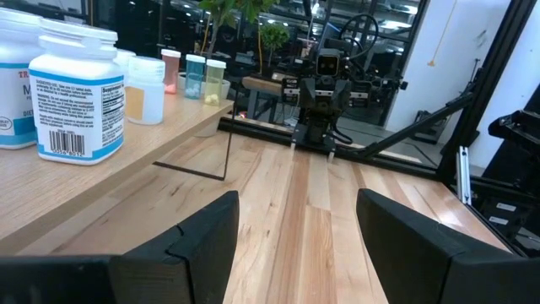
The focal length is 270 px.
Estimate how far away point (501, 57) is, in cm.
62.0
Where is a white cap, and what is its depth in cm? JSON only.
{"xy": [170, 53], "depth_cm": 38.9}
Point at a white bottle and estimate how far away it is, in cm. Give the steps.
Pixel: (76, 74)
Opposite edges: (73, 24), (81, 164)
Span in pixels = sqrt((81 - 73)^2 + (164 - 24)^2) = 140 px
True span: about 8.2 cm
Distance from the camera = focal length * true span / span in pixels = 270 * 8.2 / 140 = 15.8 cm
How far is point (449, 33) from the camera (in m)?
3.247
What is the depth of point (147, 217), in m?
0.362
